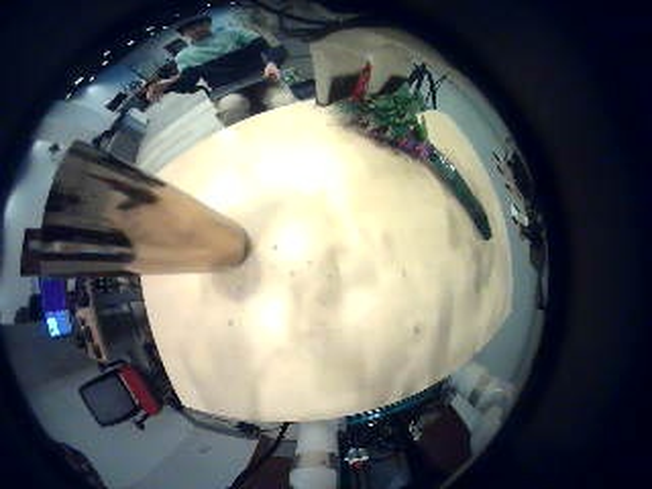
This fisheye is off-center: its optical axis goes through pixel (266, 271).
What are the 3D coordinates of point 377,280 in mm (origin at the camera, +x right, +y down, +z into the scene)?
(186, 15, 227)

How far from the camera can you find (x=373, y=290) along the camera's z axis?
229 mm

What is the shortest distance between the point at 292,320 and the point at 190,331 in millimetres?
243

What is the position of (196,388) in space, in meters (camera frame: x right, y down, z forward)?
(-0.200, 0.324, 0.329)

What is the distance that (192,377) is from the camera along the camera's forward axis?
331mm

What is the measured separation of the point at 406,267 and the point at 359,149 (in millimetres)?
250

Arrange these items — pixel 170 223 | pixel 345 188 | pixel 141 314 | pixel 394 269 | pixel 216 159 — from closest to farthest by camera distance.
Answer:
pixel 170 223 < pixel 394 269 < pixel 345 188 < pixel 216 159 < pixel 141 314

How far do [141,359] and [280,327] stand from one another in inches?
68.80

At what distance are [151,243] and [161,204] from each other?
0.033 m

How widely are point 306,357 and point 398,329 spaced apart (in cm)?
18.0

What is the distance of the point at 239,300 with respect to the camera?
0.291 meters

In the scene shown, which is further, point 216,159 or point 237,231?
point 216,159

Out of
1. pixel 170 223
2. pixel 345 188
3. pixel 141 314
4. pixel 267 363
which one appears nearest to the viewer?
pixel 170 223

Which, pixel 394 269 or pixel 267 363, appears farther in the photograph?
pixel 267 363

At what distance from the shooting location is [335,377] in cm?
24.3

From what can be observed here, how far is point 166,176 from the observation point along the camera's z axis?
13.93 inches

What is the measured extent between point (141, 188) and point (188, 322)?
12.65 inches

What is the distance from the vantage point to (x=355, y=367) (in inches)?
9.18

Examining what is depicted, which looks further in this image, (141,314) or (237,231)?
(141,314)

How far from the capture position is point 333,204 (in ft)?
0.806

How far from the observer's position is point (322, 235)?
0.251m

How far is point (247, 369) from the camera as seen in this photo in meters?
0.289

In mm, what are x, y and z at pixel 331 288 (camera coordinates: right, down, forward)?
(105, 29, 248)
